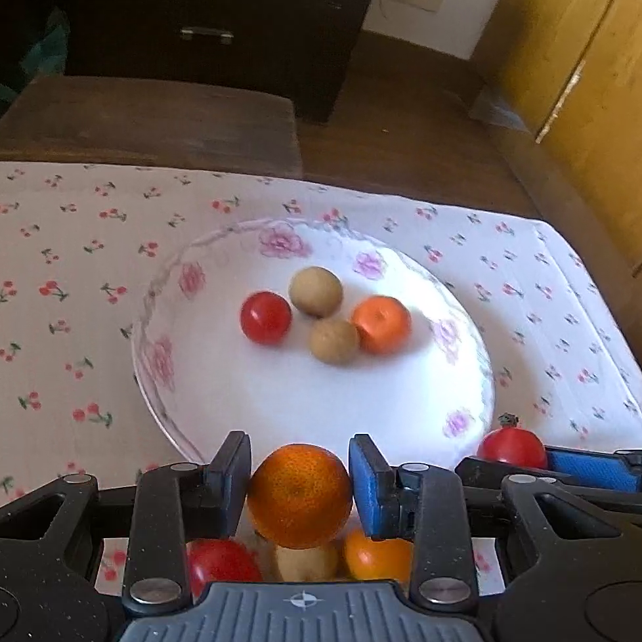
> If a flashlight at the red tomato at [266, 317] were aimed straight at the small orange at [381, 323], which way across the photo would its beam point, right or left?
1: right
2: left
1
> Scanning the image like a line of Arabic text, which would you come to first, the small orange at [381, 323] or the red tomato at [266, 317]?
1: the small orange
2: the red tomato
1
